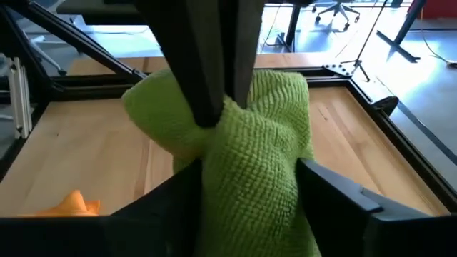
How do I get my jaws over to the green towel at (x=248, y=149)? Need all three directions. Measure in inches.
0.2 inches to the left; 0.8 inches up; 0.8 inches back
